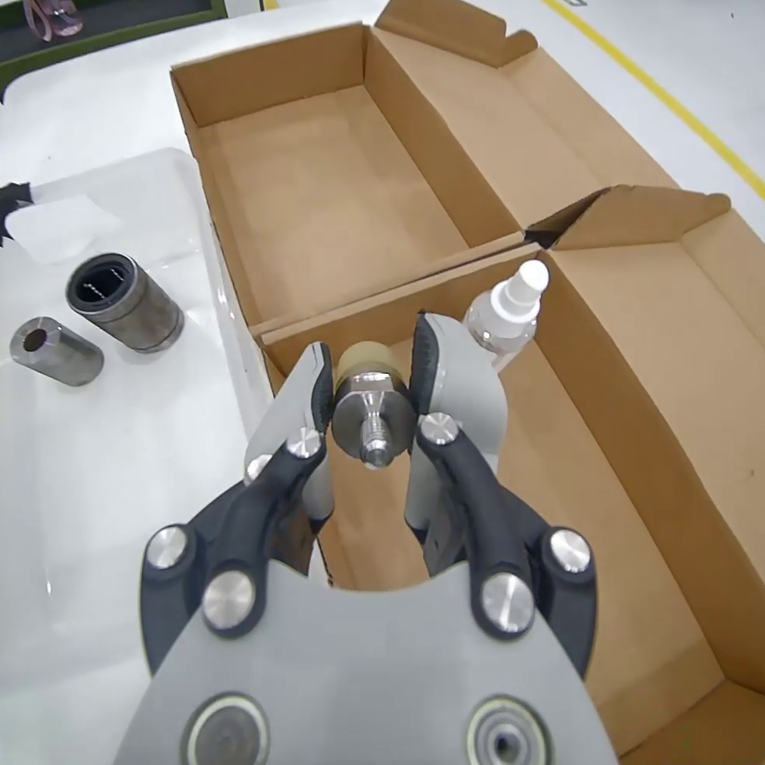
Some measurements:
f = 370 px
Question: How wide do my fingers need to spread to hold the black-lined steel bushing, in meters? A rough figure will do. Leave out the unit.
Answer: 0.05

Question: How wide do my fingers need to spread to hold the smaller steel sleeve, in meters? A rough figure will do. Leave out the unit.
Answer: 0.04

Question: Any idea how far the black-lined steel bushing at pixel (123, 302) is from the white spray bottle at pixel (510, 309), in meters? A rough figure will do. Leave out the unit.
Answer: 0.25

